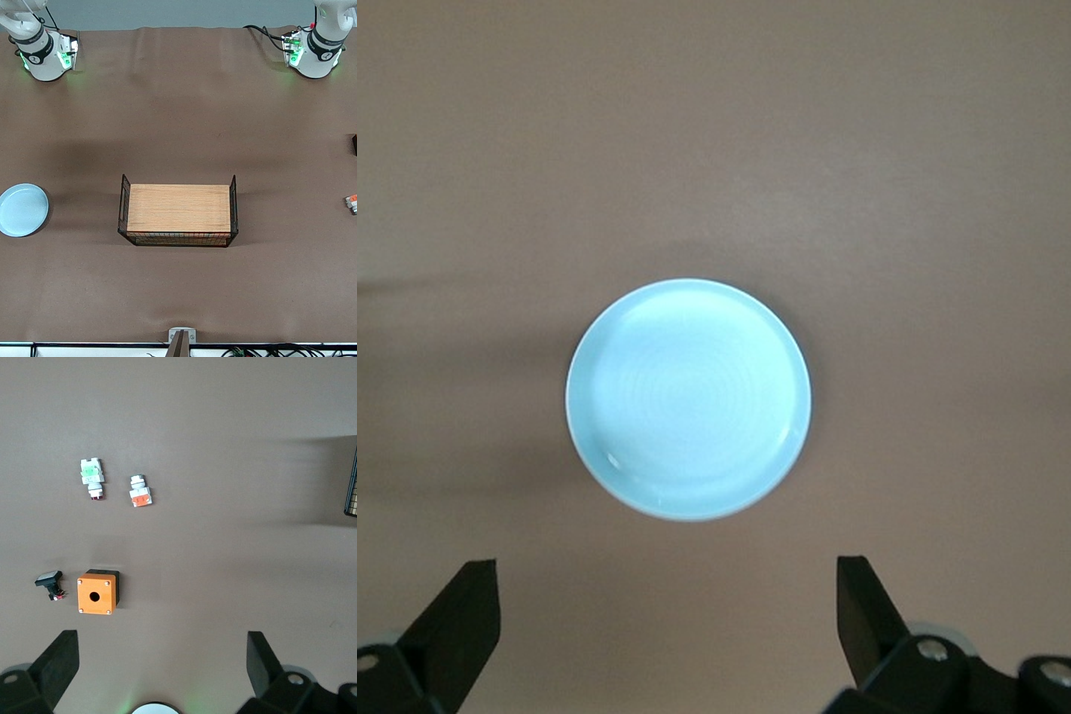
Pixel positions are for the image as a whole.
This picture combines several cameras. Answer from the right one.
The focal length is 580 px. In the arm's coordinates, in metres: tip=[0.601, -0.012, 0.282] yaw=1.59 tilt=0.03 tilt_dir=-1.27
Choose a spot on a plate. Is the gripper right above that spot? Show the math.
Plate: at (689, 400)
Going straight down, the gripper lands at: (698, 391)
Offset right in the picture ≈ -0.007 m
Offset up in the picture ≈ -0.007 m
Picture right, in the arm's axes = (cos(yaw), sin(yaw)) = (cos(1.59), sin(1.59)) = (-0.019, 1.000)
Picture up, in the arm's axes = (-sin(yaw), cos(yaw)) = (-1.000, -0.019)
Move = offset right × picture right + offset up × picture up = -0.007 × (-0.019, 1.000) + (-0.007) × (-1.000, -0.019) = (0.007, -0.007) m
Goal = tip + move = (0.601, -0.012) + (0.007, -0.007) = (0.608, -0.019) m
Distance to move = √(0.007² + (-0.007)²) = 0.010 m
Lined up (within 0.02 m)? 0.010 < 0.02, so yes
